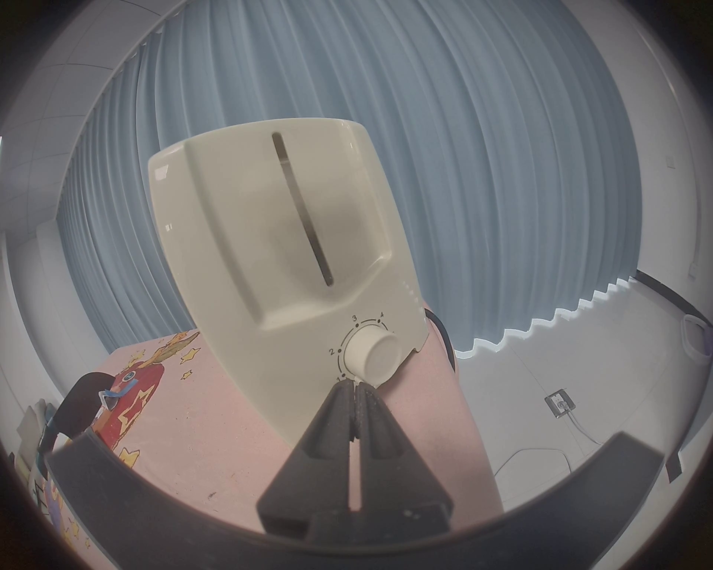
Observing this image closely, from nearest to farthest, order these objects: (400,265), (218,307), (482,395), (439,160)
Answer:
(218,307)
(400,265)
(439,160)
(482,395)

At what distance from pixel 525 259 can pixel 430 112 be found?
748 millimetres

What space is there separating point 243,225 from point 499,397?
1.061 m

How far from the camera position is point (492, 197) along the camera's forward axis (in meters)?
0.637

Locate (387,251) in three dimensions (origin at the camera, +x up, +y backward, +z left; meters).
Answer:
(0.019, -0.103, -0.017)

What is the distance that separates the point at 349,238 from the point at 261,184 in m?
0.046

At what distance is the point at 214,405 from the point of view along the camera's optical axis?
0.132 meters

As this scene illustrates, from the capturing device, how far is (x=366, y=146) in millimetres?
91

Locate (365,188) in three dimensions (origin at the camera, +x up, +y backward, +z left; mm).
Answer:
(50, -94, -5)

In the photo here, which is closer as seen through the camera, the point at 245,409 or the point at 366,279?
the point at 366,279

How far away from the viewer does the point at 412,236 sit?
0.739 m

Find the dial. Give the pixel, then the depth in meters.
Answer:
(374,354), 0.088 meters

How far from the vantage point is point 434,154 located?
61.1 cm

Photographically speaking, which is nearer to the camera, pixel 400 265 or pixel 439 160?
pixel 400 265

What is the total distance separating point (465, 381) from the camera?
0.822 metres

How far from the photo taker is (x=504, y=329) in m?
0.893

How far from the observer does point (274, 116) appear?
22.15 inches
